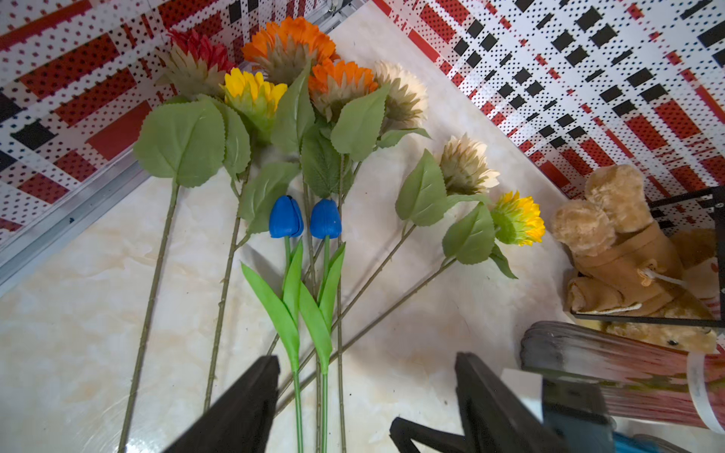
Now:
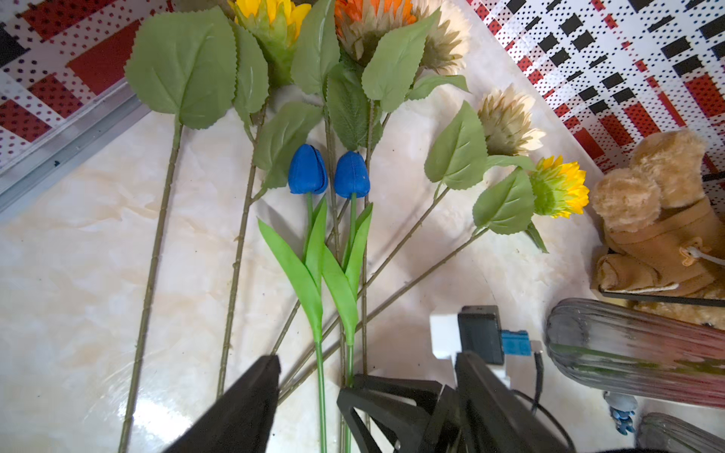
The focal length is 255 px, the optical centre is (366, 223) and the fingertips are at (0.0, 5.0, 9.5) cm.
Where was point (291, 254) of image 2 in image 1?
[270, 292]
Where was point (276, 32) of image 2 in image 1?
[258, 108]
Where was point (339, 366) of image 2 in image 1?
[315, 395]
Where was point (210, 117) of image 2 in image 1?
[203, 176]
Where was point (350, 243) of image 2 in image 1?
[324, 279]
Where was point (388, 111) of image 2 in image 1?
[359, 160]
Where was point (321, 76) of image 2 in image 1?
[298, 138]
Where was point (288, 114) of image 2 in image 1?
[269, 172]
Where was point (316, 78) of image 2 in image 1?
[293, 140]
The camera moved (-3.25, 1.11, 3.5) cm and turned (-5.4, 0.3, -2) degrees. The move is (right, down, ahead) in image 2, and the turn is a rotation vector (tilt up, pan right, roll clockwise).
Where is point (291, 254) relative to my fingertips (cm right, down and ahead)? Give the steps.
Match in image 1: (270, 292)
Lens distortion: small
Without the rotation = (270, 292) rotated by (5.4, -0.3, 2) degrees = (269, 264)
Shift in x = 269 - 291 = -22 px
Pixels from centre = 269 - 366 = -97 px
Depth = (focal length * move right - pixels from centre * move ahead) / shift = (255 * (-3.25) - (-97) * 3.5) / (-22) = (-828.75 - (-339.5)) / (-22) = -489.25 / (-22) = 22.2 cm
Right of the camera ~ -6.5 cm
Down from the camera ~ 2.5 cm
Offset = (right, down, depth) - fingertips = (-6.5, 2.5, 22.2) - (0.0, 5.0, 9.5) = (-6.5, -2.5, 12.7) cm
If I closed now, would that point be between the fingertips? no
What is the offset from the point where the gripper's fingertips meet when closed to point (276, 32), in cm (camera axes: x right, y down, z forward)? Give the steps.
Match in image 1: (258, 108)
Lens distortion: small
Without the rotation = (258, 108) rotated by (5.4, -0.3, 2) degrees = (256, 73)
Shift in y = 73 - 32 = 41 px
Pixels from centre = 73 - 223 = -150 px
Depth = (focal length * move down - pixels from centre * move ahead) / shift = (255 * 1.11 - (-150) * 3.5) / 41 = (283.05 - (-525)) / 41 = 808.05 / 41 = 19.7 cm
Right of the camera ~ -6.9 cm
Down from the camera ~ -13.9 cm
Offset = (right, down, depth) - fingertips = (-6.9, -13.9, 19.7) - (0.0, 5.0, 9.5) = (-6.9, -18.9, 10.2) cm
If I closed now, would that point be between the fingertips? no
